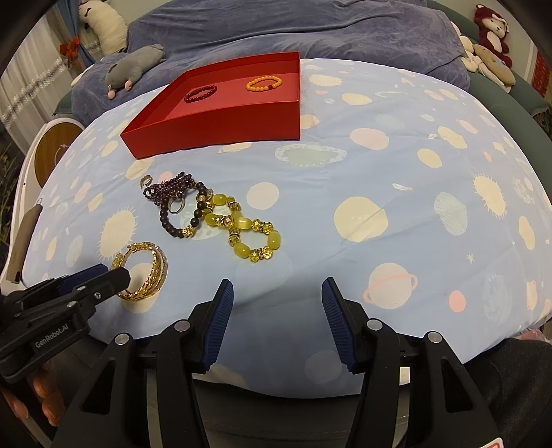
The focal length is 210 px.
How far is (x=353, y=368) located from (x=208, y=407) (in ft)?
0.387

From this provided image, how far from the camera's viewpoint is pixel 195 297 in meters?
0.151

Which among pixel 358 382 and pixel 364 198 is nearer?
pixel 358 382

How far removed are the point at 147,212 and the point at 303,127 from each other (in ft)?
0.668

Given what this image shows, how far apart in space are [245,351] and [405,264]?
133mm

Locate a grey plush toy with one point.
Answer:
(135, 65)

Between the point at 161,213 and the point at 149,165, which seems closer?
the point at 161,213

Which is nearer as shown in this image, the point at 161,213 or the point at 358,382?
the point at 358,382

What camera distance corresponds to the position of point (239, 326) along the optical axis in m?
0.137

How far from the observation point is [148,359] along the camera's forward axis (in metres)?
0.061

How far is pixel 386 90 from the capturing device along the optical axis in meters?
0.283

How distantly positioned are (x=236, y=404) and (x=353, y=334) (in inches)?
4.17

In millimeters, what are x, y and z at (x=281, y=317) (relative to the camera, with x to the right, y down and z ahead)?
(3, 58, 137)

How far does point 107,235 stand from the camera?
0.195 meters

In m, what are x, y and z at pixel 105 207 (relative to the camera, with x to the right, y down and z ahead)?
(-0.231, -0.032, 0.218)

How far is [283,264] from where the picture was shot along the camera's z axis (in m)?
0.156

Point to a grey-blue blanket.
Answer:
[310, 31]

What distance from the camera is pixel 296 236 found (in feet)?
0.547

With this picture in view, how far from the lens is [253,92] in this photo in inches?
12.01
